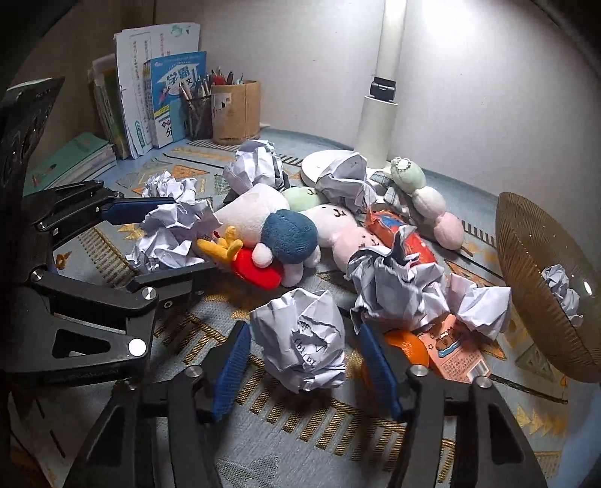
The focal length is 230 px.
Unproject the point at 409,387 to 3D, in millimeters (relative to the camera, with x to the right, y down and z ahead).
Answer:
(37, 43, 68)

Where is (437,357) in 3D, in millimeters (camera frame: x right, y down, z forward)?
(81, 55, 116)

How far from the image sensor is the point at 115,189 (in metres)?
0.264

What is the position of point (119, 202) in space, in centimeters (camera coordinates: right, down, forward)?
(-12.2, -4.2, 11.3)

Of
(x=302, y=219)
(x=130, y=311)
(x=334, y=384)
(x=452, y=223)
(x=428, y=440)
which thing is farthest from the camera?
(x=452, y=223)

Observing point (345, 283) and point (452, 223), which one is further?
point (452, 223)

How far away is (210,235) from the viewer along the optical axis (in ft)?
0.449

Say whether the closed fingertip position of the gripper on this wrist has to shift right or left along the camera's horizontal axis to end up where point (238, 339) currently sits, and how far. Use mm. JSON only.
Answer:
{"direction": "left", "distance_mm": 30}

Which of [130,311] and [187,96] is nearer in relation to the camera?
[130,311]

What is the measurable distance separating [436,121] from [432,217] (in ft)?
0.623

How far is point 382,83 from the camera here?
211 mm

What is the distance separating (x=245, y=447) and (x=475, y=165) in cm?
42.8

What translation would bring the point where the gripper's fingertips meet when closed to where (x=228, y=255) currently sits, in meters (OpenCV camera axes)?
(-0.047, -0.043, 0.007)

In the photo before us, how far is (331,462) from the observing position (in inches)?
3.56

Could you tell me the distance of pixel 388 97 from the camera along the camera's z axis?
223mm

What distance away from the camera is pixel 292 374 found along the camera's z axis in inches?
3.83

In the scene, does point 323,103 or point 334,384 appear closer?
point 334,384

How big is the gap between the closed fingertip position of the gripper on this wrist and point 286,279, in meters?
0.041

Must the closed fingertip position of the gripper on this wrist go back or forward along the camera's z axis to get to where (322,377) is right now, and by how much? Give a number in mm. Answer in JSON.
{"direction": "back", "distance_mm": 33}

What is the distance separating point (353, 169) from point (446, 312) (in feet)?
0.443

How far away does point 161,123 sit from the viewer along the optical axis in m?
0.346

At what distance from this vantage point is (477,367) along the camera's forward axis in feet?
0.357

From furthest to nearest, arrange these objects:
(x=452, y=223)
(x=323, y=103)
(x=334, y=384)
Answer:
1. (x=323, y=103)
2. (x=452, y=223)
3. (x=334, y=384)

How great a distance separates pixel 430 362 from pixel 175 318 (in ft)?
0.559

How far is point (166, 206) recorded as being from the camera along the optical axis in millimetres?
118

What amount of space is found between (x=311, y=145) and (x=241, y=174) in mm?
240

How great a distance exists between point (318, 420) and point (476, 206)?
0.366 metres
